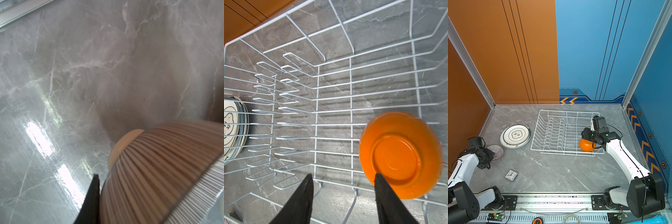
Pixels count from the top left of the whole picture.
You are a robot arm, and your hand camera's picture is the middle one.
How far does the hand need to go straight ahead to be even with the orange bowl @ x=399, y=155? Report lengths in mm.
Around 45 mm forward.
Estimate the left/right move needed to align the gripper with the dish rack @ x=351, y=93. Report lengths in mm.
About 19 mm to the right.
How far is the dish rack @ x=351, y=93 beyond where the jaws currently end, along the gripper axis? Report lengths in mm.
Around 192 mm forward.
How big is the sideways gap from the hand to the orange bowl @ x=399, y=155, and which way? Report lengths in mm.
Something like 66 mm to the right.
